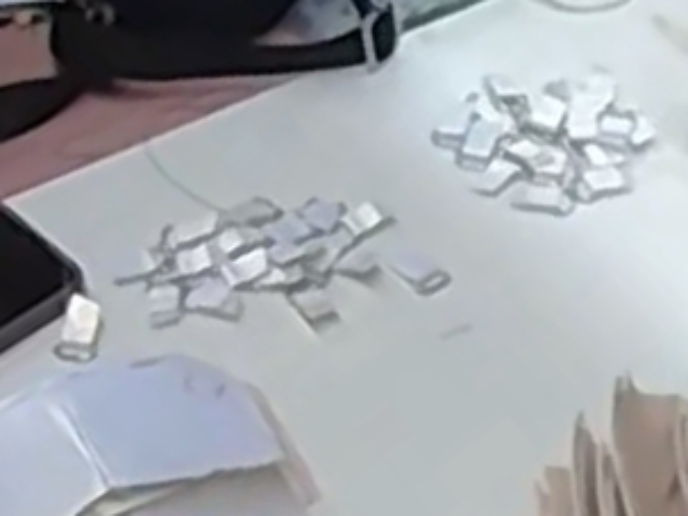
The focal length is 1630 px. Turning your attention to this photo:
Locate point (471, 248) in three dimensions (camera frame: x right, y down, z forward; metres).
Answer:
(0.053, -0.004, 0.679)

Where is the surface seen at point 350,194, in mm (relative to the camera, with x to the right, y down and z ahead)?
(3, -27, 697)

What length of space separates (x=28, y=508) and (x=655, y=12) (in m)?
0.417

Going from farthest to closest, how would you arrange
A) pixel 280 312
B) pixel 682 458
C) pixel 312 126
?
pixel 312 126, pixel 280 312, pixel 682 458

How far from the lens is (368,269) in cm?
66.6

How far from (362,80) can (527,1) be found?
0.106 meters

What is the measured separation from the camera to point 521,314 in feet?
2.143

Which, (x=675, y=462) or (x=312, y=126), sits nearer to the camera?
(x=675, y=462)

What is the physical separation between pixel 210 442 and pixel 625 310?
0.645ft

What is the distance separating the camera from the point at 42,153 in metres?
0.764

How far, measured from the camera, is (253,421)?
0.562m

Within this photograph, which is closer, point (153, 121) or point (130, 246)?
point (130, 246)

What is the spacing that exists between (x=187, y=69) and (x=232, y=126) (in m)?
0.070

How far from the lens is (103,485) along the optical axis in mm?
523

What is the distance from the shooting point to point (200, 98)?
29.85 inches

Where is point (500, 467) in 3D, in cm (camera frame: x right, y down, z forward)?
(5.8, 7.8, 61.2)

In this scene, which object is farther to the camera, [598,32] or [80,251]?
[598,32]

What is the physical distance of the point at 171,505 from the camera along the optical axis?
541 mm

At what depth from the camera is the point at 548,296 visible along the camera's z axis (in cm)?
66.2

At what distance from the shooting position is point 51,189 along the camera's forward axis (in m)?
0.708

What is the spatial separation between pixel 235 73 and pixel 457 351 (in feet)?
0.664

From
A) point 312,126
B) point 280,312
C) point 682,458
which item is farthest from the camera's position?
point 312,126

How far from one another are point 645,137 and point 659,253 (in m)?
0.068
